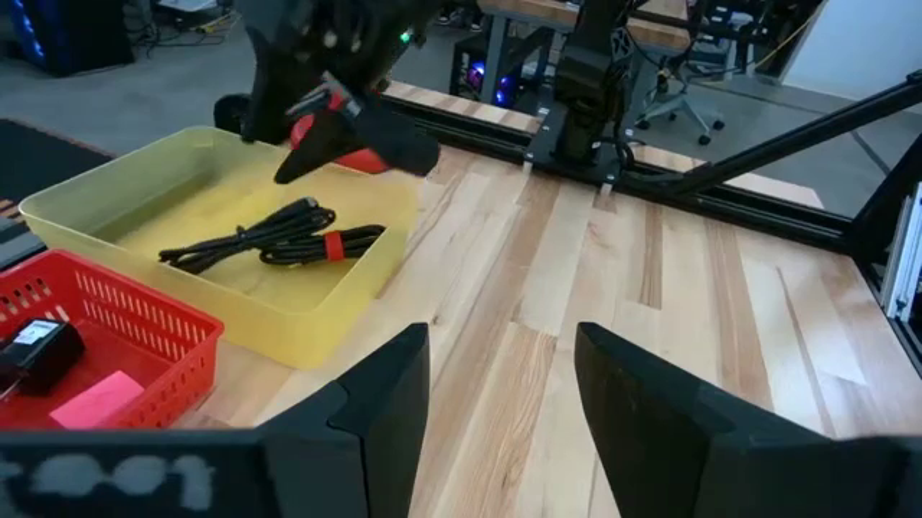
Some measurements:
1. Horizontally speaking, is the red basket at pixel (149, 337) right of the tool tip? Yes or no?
no
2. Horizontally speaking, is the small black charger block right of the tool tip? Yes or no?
no
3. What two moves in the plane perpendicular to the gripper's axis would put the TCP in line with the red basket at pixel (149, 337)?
0.230 m left, 0.103 m down
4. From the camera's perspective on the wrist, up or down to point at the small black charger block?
down
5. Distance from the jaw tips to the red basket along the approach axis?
0.187 m
